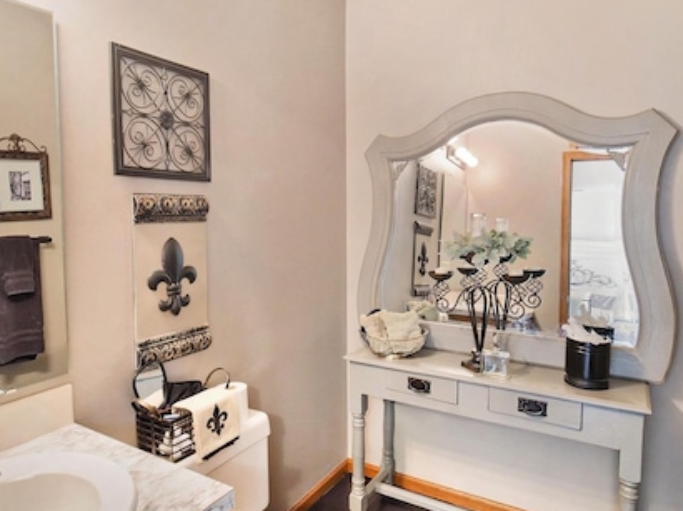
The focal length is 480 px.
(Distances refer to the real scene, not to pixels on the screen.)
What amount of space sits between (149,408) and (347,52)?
6.42 feet

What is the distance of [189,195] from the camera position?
1.68 m

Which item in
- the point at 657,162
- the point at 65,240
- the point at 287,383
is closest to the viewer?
the point at 65,240

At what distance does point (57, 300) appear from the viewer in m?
1.30

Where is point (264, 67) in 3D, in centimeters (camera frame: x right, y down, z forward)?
(-33, -80, 199)

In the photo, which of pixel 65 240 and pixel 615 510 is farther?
pixel 615 510

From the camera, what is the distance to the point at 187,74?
65.2 inches

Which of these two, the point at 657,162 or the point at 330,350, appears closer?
the point at 657,162

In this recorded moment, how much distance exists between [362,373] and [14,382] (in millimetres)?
1391

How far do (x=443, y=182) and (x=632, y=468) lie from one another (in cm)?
133

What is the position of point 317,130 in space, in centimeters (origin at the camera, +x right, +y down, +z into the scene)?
(-12, -61, 233)

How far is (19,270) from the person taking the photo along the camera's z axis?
4.01 ft

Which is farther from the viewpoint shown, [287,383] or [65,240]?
[287,383]

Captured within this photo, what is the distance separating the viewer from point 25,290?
4.06ft

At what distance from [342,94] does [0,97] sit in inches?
64.9

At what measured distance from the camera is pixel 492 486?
234cm

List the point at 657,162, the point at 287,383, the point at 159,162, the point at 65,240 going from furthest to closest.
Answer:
the point at 287,383
the point at 657,162
the point at 159,162
the point at 65,240

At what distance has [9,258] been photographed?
1205 mm

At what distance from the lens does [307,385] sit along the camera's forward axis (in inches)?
92.5

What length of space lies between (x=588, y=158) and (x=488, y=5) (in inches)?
32.2

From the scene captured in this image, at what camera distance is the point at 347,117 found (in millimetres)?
2530

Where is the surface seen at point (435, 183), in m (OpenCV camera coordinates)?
(0.45, -0.35, 2.32)

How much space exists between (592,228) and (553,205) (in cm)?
17
